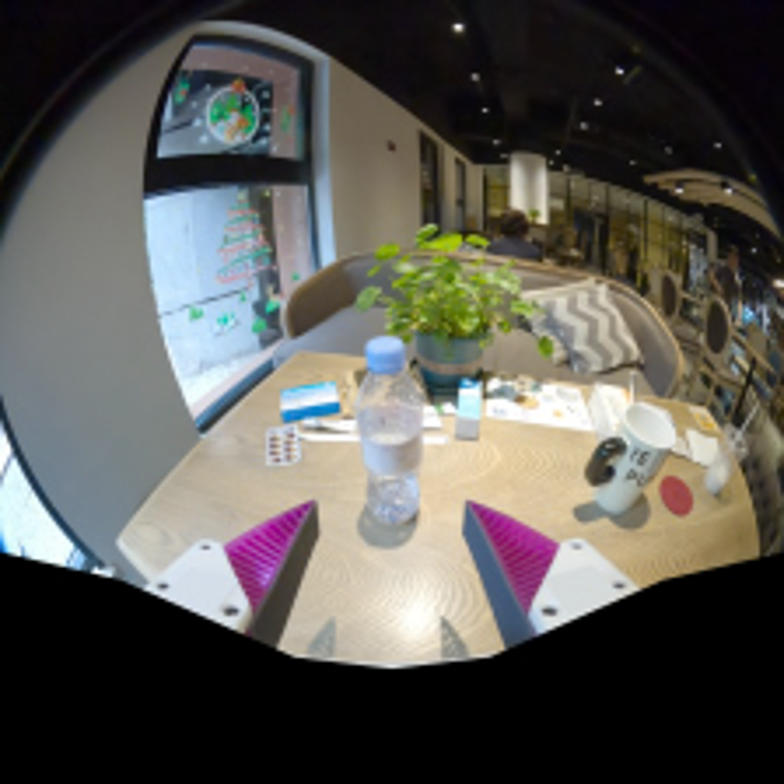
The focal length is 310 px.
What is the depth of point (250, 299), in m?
1.31
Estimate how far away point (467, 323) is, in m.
0.47
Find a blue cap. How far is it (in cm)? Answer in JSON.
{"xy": [386, 355], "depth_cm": 24.4}
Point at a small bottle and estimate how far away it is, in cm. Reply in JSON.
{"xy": [390, 404], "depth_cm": 25.5}
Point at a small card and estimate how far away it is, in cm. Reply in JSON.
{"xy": [285, 446], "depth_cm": 46.0}
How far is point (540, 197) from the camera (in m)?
3.85
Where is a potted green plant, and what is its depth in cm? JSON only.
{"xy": [453, 309], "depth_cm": 47.8}
